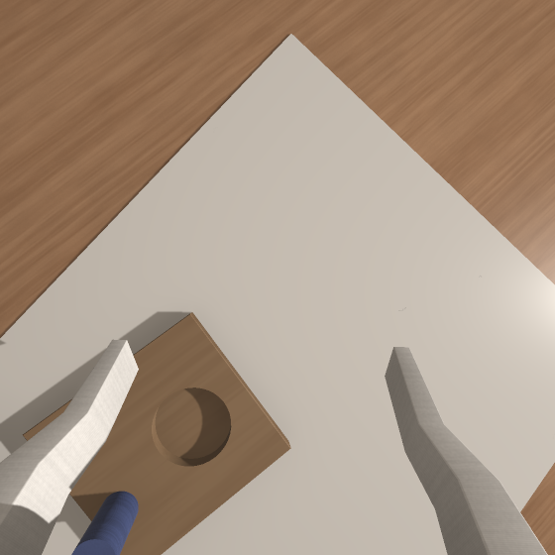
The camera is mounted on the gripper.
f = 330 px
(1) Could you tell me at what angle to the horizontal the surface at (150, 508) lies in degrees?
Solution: 0°
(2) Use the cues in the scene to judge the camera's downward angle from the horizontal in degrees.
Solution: 82°
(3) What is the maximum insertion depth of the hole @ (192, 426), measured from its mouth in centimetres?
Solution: 0.9 cm
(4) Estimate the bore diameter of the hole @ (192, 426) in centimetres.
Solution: 4.6 cm
